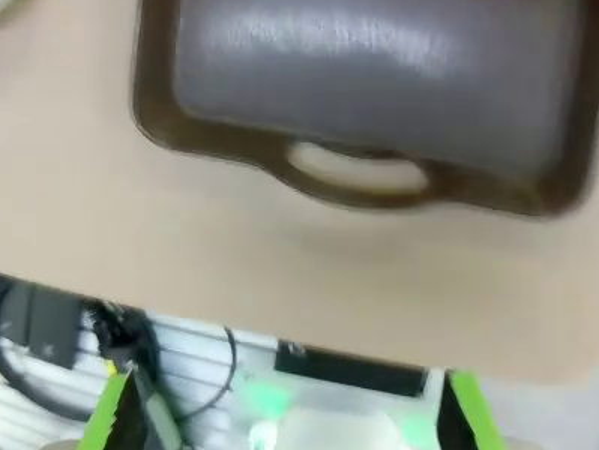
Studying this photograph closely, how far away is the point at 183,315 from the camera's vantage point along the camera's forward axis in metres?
0.390

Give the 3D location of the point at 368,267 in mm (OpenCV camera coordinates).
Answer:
(46, 29, 362)

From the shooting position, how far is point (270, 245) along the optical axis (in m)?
0.366

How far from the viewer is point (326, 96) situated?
13.08 inches

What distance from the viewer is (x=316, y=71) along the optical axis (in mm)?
328

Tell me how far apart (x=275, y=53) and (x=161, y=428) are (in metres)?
0.420

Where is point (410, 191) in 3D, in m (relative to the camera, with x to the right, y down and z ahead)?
(0.066, -0.020, 0.320)

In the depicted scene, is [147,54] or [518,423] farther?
[518,423]

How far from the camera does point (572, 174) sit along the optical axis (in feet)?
1.028

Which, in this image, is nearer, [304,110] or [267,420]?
[304,110]

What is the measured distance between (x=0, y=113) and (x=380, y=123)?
0.279m

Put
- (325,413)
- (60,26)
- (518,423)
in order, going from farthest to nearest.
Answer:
(518,423) > (325,413) > (60,26)

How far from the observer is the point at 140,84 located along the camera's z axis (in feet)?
1.053

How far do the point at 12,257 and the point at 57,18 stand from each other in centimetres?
19.2

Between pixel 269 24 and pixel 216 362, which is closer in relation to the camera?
pixel 269 24

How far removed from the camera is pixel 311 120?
1.109ft

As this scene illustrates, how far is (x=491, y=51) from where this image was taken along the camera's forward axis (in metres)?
0.310

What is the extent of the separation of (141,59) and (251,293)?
17.4cm

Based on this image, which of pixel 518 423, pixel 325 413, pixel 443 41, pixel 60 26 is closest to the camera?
pixel 443 41

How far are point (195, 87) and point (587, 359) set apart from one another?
0.340 meters

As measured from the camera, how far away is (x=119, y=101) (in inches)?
13.84

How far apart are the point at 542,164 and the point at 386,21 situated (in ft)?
0.438

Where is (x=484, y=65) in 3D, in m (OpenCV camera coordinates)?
(0.114, -0.098, 0.313)
